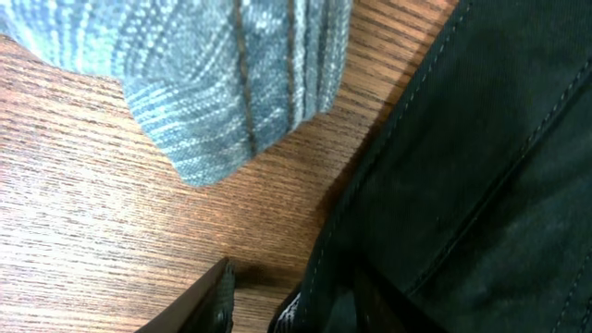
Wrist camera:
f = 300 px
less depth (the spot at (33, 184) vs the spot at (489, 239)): the spot at (33, 184)
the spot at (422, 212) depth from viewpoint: 0.097m
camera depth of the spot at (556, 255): 0.110m
